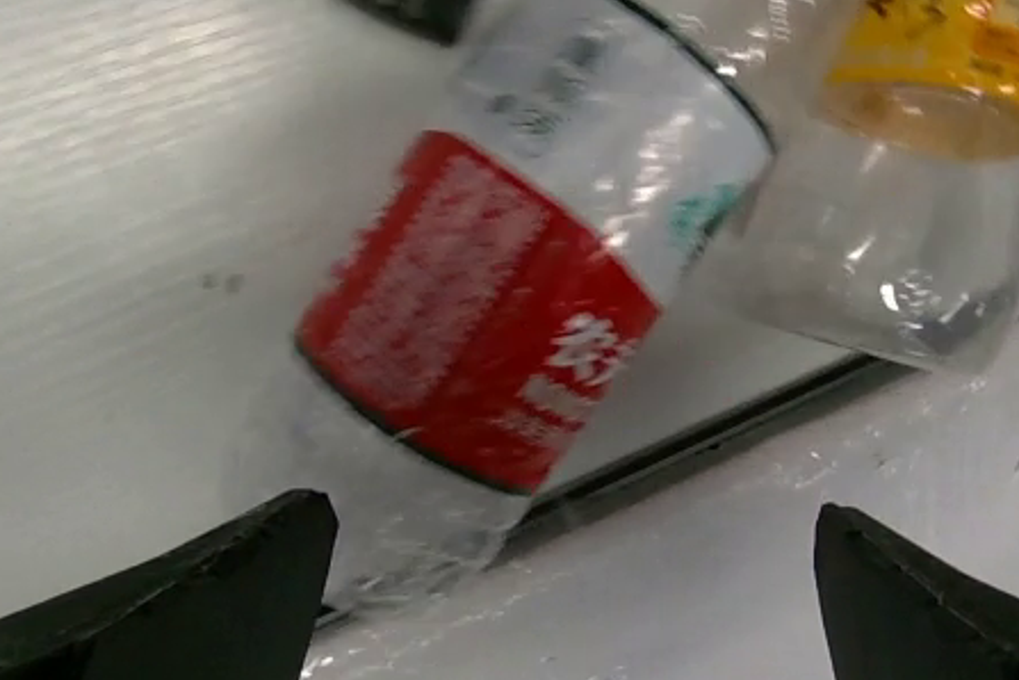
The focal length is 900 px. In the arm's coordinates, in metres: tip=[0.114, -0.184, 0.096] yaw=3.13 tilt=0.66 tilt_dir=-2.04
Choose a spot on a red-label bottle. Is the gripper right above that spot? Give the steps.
Red-label bottle: at (493, 309)
Where the gripper would land: (529, 466)
Offset right in the picture ≈ -0.006 m
Offset up in the picture ≈ 0.031 m
Picture right, in the arm's axes = (cos(yaw), sin(yaw)) = (cos(3.13), sin(3.13)) = (-1.000, 0.012)
Picture up, in the arm's axes = (-sin(yaw), cos(yaw)) = (-0.012, -1.000)
Move = offset right · picture right + offset up · picture up = -0.006 · (-1.000, 0.012) + 0.031 · (-0.012, -1.000) = (0.006, -0.031) m
New position = tip + move = (0.114, -0.184) + (0.006, -0.031) = (0.120, -0.215) m
Distance to move = √(0.006² + (-0.031)²) = 0.032 m
Lined up (within 0.02 m)? 0.032 ≥ 0.02, so no
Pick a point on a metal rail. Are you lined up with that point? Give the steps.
Metal rail: at (796, 402)
Where the gripper would land: (529, 466)
Offset right in the picture ≈ 0.093 m
Offset up in the picture ≈ -0.013 m (measured parallel to the ground, though from here the point appears above the landing spot)
Picture right, in the arm's axes = (cos(yaw), sin(yaw)) = (cos(3.13), sin(3.13)) = (-1.000, 0.012)
Picture up, in the arm's axes = (-sin(yaw), cos(yaw)) = (-0.012, -1.000)
Move = offset right · picture right + offset up · picture up = 0.093 · (-1.000, 0.012) + (-0.013) · (-0.012, -1.000) = (-0.093, 0.014) m
New position = tip + move = (0.114, -0.184) + (-0.093, 0.014) = (0.021, -0.170) m
Distance to move = √((-0.093)² + 0.014²) = 0.094 m
Lined up (within 0.02 m)? 0.094 ≥ 0.02, so no
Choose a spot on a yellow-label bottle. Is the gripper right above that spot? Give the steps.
Yellow-label bottle: at (935, 69)
Where the gripper would land: (529, 466)
Offset right in the picture ≈ 0.091 m
Offset up in the picture ≈ 0.074 m
Picture right, in the arm's axes = (cos(yaw), sin(yaw)) = (cos(3.13), sin(3.13)) = (-1.000, 0.012)
Picture up, in the arm's axes = (-sin(yaw), cos(yaw)) = (-0.012, -1.000)
Move = offset right · picture right + offset up · picture up = 0.091 · (-1.000, 0.012) + 0.074 · (-0.012, -1.000) = (-0.092, -0.073) m
New position = tip + move = (0.114, -0.184) + (-0.092, -0.073) = (0.022, -0.257) m
Distance to move = √((-0.092)² + (-0.073)²) = 0.117 m
Lined up (within 0.02 m)? 0.117 ≥ 0.02, so no
